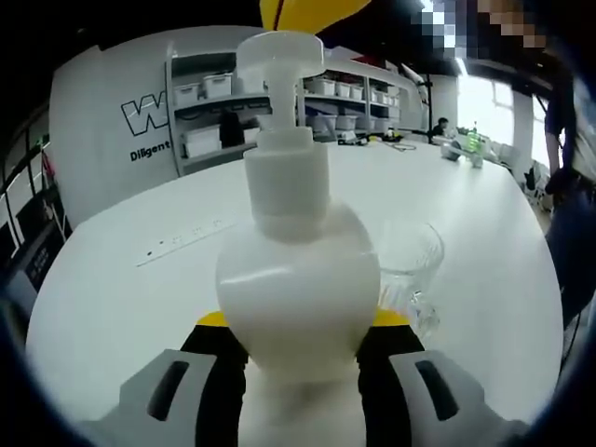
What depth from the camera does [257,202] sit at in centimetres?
7.4

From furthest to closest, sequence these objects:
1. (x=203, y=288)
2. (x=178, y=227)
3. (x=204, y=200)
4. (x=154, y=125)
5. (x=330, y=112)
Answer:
(x=330, y=112) > (x=154, y=125) > (x=204, y=200) > (x=178, y=227) > (x=203, y=288)

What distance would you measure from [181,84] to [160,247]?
2572mm

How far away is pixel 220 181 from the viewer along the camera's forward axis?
0.60 meters

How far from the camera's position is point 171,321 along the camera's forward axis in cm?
15.8

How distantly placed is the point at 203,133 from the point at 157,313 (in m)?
2.23

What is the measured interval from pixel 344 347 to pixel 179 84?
2837mm

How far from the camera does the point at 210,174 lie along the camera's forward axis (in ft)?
2.33

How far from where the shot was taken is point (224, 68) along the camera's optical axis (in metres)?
1.81

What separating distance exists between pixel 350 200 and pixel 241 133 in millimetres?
2459

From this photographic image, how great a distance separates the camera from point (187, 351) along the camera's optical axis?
0.06 meters

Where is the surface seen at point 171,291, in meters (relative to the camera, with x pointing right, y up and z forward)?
(-0.163, -0.084, 0.195)

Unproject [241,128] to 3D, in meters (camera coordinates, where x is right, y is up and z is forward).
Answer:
(-0.816, 1.286, 2.328)

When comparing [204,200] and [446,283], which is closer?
[446,283]

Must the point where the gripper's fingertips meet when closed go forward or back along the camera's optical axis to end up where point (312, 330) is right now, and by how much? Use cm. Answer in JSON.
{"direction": "back", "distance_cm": 5.4}

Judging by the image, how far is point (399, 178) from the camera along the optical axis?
19.89 inches

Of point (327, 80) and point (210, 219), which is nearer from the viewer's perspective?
point (210, 219)

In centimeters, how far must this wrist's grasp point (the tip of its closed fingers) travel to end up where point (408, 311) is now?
11.7

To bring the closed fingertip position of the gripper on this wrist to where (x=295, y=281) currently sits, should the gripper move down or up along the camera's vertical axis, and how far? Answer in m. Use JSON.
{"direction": "up", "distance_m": 0.030}

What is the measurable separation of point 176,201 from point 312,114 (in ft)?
9.96

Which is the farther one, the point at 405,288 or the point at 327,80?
the point at 327,80

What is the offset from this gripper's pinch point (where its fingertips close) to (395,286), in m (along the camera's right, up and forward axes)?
(0.101, -0.016, 0.062)

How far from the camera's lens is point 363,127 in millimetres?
3279

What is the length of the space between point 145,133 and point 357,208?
284.7 cm

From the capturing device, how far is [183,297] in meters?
0.19

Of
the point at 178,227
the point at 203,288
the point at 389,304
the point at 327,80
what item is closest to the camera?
the point at 389,304

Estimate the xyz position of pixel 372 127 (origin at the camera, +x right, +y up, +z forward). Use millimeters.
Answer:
(1419, 1961, 3463)
